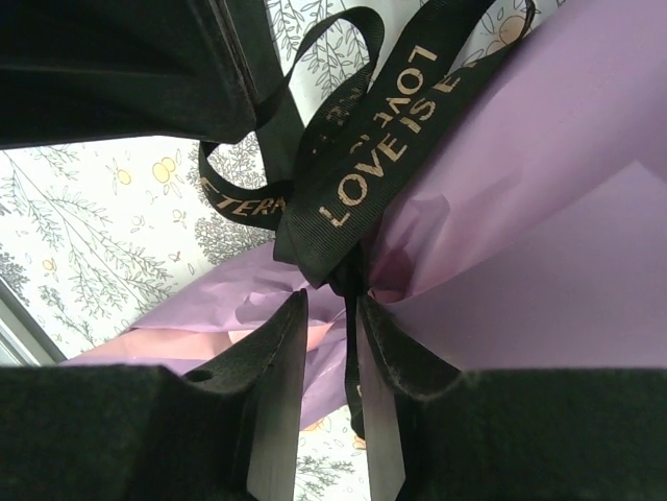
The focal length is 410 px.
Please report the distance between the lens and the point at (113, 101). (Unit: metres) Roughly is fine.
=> The camera is 0.10 metres from the point at (113, 101).
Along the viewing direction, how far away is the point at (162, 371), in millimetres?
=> Somewhere near 36 millimetres.
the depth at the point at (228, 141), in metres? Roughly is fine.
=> Its depth is about 0.13 metres.
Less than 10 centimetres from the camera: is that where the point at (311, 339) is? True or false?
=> False.
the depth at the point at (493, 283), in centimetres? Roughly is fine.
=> I'd say 14 centimetres.
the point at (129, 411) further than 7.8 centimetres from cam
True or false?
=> False.
